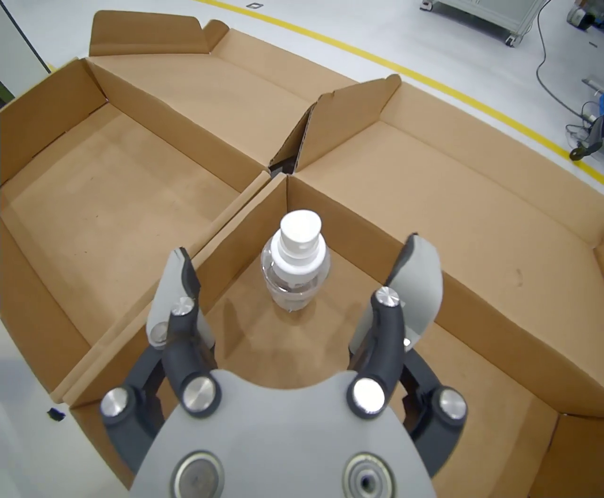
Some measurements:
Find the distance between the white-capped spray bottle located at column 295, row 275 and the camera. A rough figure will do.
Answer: About 10 centimetres.
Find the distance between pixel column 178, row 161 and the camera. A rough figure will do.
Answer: About 27 centimetres.
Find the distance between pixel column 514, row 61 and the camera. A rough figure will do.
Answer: About 159 centimetres.
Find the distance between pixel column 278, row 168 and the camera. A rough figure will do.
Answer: About 19 centimetres.
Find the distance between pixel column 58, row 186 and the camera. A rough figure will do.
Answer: About 26 centimetres.
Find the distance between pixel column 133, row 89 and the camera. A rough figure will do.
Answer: About 24 centimetres.
